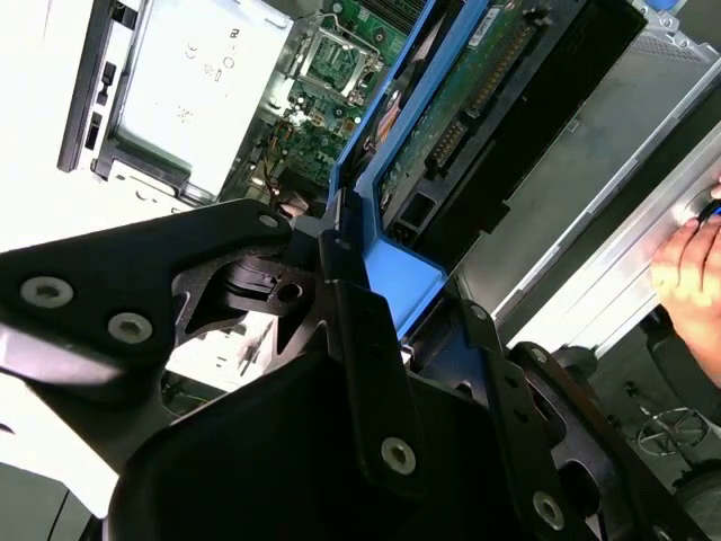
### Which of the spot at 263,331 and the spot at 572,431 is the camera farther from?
The spot at 263,331

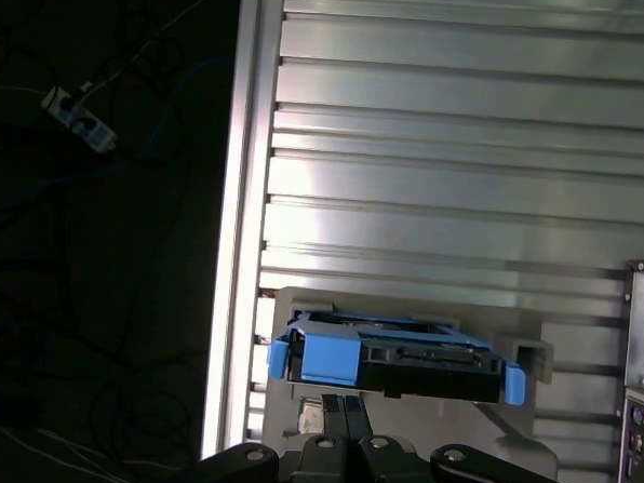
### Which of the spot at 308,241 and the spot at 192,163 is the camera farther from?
The spot at 192,163

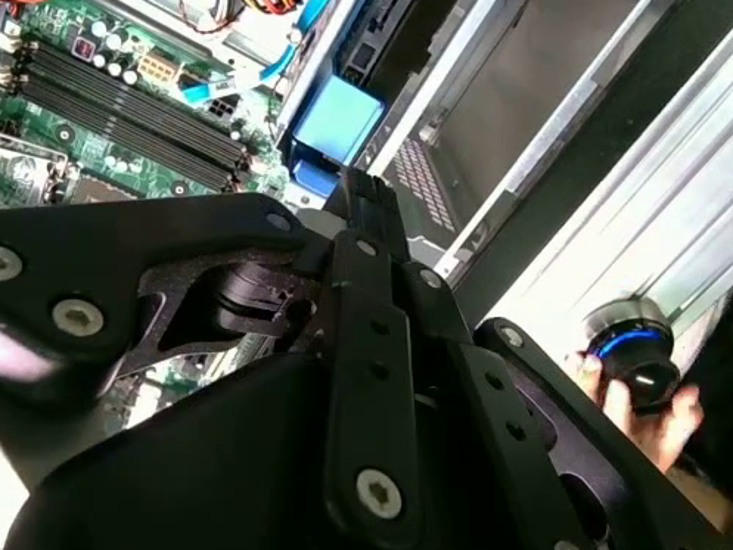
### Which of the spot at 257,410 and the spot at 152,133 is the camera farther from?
The spot at 152,133

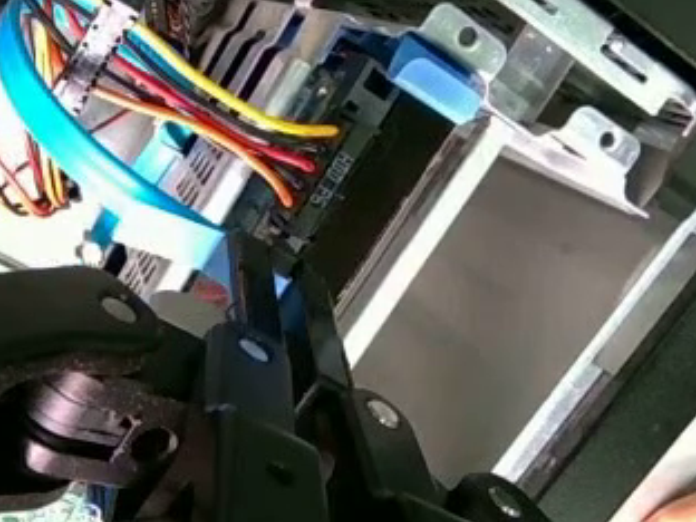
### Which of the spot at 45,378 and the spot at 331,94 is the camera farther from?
The spot at 331,94

